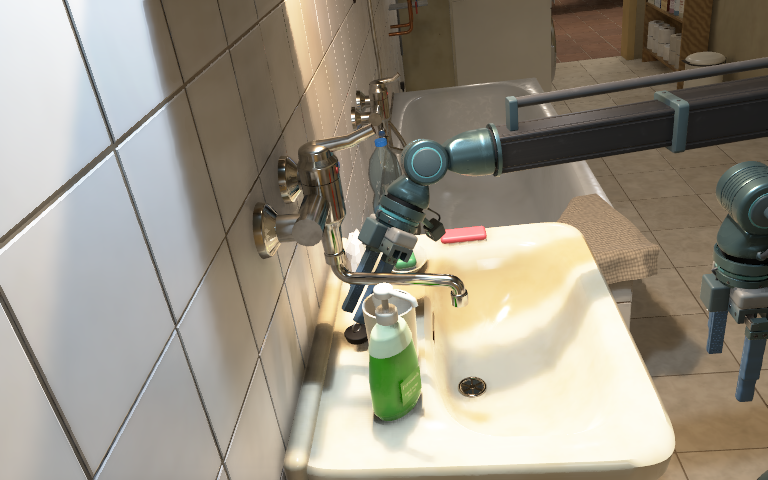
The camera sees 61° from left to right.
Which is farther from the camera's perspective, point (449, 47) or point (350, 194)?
point (449, 47)

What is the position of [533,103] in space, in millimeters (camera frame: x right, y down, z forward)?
(207, -189, 894)

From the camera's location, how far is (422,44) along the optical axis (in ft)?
14.399

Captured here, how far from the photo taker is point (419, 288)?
1078mm

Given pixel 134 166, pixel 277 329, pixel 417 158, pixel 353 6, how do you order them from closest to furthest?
pixel 134 166 → pixel 277 329 → pixel 417 158 → pixel 353 6

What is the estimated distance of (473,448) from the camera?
29.96 inches

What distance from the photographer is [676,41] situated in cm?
432.2

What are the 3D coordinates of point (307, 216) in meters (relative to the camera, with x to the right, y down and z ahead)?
(-0.088, -0.027, 0.745)

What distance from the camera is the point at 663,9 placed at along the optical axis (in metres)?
4.504

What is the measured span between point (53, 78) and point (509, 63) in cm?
366.0

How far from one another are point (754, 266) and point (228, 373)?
572 mm

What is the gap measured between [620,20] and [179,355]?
22.244 ft

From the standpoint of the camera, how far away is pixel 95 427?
0.389 meters

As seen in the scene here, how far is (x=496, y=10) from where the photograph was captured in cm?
365.4

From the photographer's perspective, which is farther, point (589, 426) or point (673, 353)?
point (673, 353)

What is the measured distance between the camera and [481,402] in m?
1.010

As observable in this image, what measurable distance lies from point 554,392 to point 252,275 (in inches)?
20.10

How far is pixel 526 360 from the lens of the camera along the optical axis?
105.9 centimetres

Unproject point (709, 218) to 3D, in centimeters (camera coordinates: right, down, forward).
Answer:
(142.0, -9.4, 282.4)

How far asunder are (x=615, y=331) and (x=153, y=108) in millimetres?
690

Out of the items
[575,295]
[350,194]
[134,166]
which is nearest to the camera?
[134,166]

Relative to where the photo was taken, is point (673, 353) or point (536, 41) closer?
point (673, 353)

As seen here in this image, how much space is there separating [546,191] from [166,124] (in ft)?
7.045
